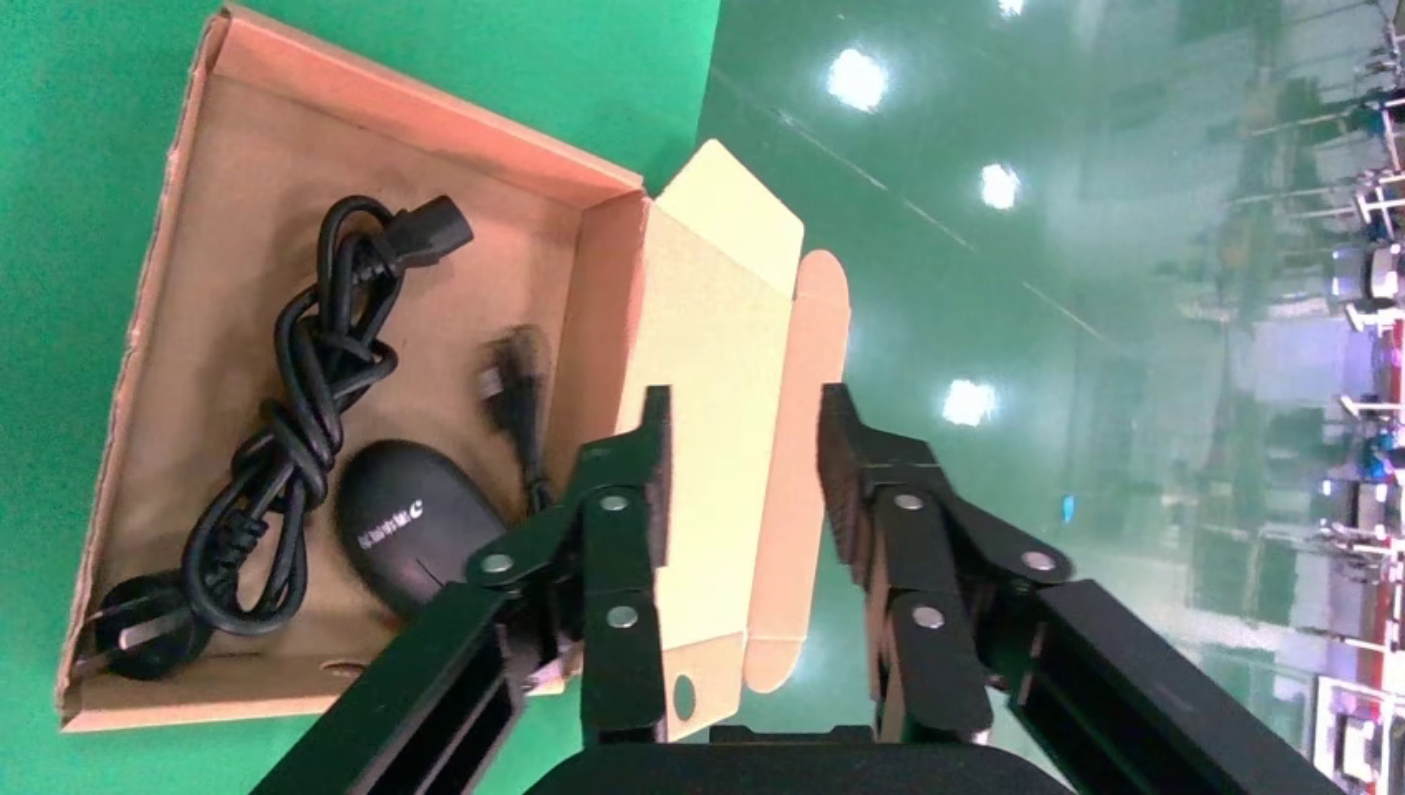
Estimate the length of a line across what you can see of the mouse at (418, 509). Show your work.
Actual size ≈ 6.1 cm
Opposite edges: (357, 571), (460, 468)
Apparent size = √((460 − 357)² + (571 − 468)²) = 146 px
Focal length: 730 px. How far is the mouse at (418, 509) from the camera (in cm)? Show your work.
Distance from the camera = focal length × actual size ÷ apparent size = 730 × 6.1 ÷ 146 = 30.5 cm
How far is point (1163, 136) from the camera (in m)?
2.73
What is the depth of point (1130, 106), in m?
2.53
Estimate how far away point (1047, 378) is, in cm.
210.5
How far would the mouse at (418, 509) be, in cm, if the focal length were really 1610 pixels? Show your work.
Distance from the camera = focal length × actual size ÷ apparent size = 1610 × 6.1 ÷ 146 = 67.3 cm
